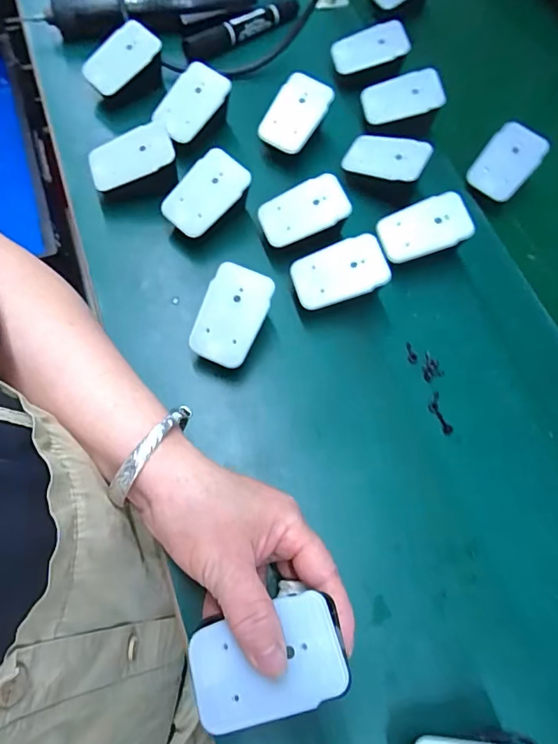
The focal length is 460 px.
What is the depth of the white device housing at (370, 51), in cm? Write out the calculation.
Opposite edges: (332, 61), (407, 35)
Actual span: about 7.7 cm
Apparent span = sqrt((407 - 332)^2 + (61 - 35)^2) = 79 px
Depth = focal length * actual span / apparent span = 460 * 7.7 / 79 = 44.8 cm
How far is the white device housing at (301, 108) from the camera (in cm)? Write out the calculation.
Opposite edges: (316, 79), (275, 149)
Actual span: about 7.1 cm
Apparent span = sqrt((316 - 275)^2 + (149 - 79)^2) = 81 px
Depth = focal length * actual span / apparent span = 460 * 7.1 / 81 = 40.3 cm
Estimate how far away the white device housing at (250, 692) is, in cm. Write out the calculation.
Opposite edges: (192, 681), (342, 639)
Actual span: about 7.3 cm
Apparent span = sqrt((342 - 192)^2 + (681 - 639)^2) = 156 px
Depth = focal length * actual span / apparent span = 460 * 7.3 / 156 = 21.5 cm
